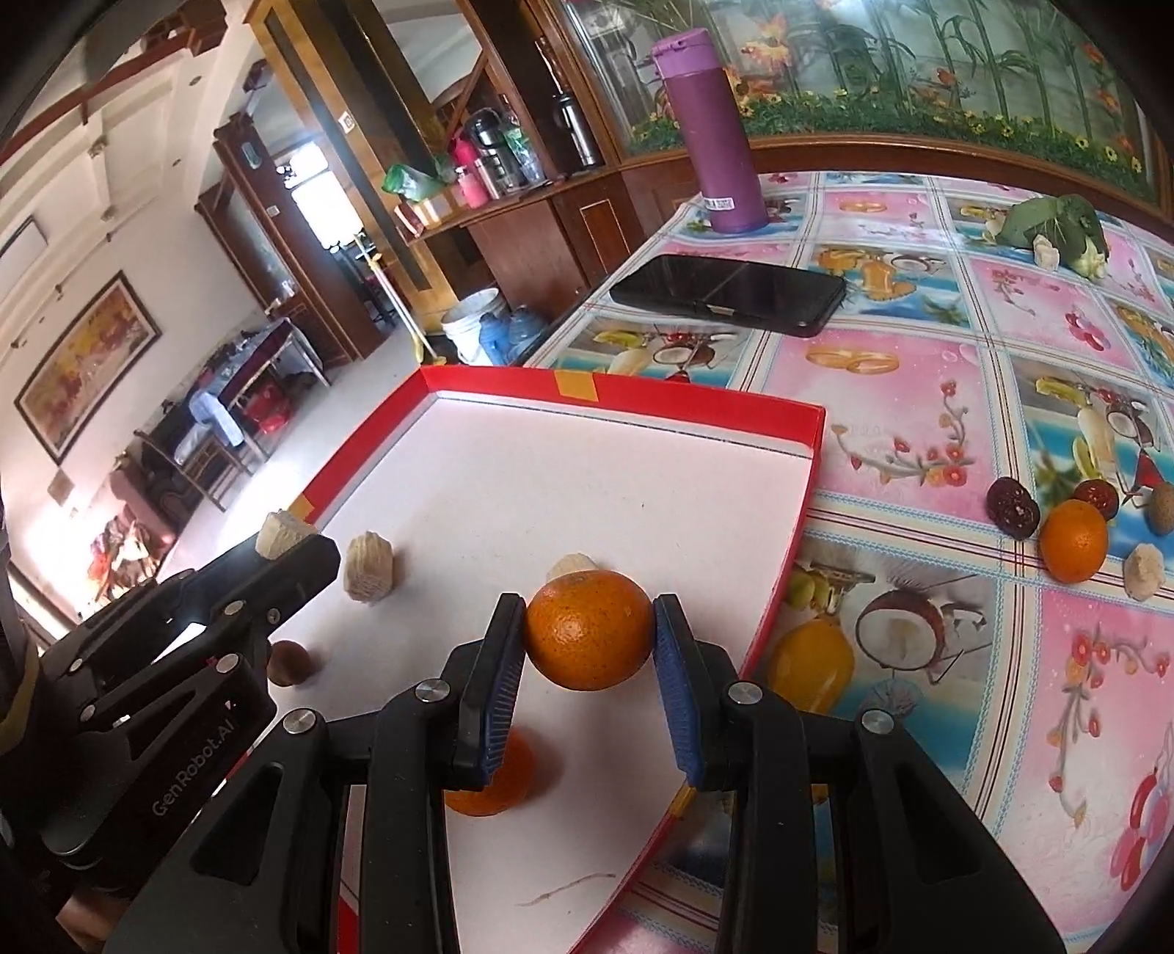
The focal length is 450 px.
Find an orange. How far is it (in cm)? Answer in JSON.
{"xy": [589, 641], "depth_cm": 10.2}
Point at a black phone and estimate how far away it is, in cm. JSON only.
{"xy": [727, 292], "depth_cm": 27.1}
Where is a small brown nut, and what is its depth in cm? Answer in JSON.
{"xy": [292, 663], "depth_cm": 17.1}
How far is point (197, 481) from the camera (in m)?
2.393
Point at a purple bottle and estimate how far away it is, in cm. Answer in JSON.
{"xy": [706, 133], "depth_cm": 30.8}
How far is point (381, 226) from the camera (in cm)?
172.2
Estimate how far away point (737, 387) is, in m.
0.225
